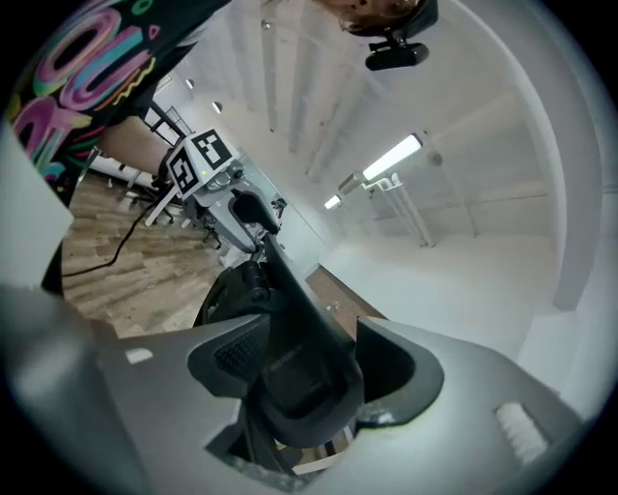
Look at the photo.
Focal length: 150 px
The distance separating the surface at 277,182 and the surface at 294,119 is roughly 2.6 m.
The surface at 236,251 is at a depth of 2.3 m.
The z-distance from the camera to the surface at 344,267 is 3.9 m.
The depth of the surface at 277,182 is 5.5 m.
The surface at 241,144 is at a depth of 5.1 m.
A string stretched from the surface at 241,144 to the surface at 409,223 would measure 6.6 m.
